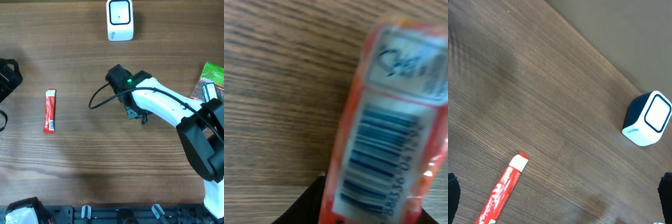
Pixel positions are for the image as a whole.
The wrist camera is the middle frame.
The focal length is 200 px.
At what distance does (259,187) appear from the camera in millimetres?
95

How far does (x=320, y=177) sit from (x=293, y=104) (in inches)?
1.34

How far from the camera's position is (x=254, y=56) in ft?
0.255

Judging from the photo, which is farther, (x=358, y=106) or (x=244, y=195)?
(x=244, y=195)

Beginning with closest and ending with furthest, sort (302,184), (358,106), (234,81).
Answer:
(358,106), (234,81), (302,184)

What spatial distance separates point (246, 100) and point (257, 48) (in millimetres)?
20

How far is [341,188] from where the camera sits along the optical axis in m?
0.061

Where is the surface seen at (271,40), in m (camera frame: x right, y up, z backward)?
(-0.024, 0.026, -0.077)

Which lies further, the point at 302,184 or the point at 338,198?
the point at 302,184

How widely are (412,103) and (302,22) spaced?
0.173 feet

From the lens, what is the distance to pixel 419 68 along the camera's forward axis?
0.052 m

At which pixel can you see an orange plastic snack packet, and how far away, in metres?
(409, 124), 0.053 metres

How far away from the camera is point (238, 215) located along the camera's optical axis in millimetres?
96

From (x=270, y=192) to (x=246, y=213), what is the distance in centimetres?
1.4

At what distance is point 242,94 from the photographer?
0.265ft

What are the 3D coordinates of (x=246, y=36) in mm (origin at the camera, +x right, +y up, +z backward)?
(-32, 27, -75)

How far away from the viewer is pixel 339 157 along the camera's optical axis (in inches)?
2.42

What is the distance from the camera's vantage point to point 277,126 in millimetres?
88
